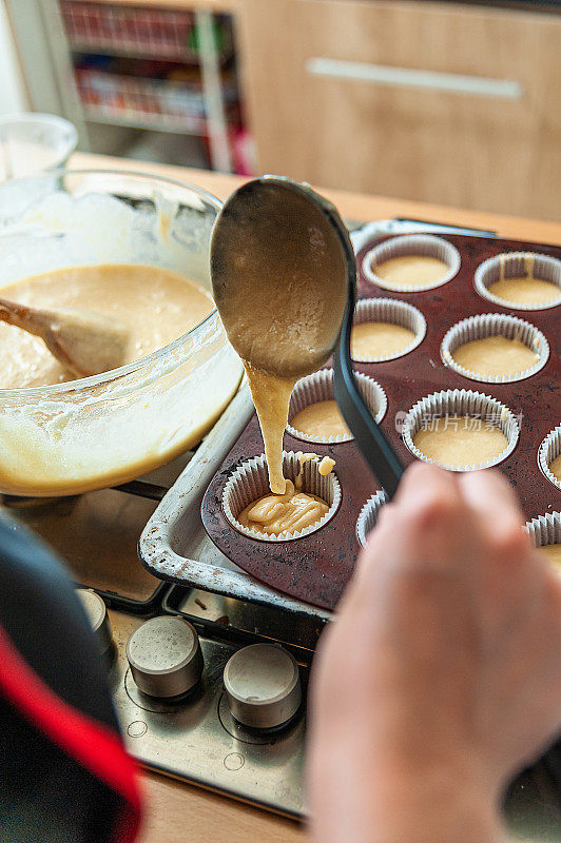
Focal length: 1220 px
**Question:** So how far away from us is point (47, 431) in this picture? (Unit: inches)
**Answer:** About 26.5 in.

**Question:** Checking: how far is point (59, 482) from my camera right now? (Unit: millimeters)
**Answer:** Close to 693 mm.

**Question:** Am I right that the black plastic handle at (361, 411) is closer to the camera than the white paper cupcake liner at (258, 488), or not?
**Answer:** Yes

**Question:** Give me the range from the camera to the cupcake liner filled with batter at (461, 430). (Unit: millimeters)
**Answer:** 744 mm, roughly.

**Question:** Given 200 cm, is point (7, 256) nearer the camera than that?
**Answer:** Yes

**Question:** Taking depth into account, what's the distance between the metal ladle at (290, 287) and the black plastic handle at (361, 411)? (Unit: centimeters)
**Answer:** 12.5 cm

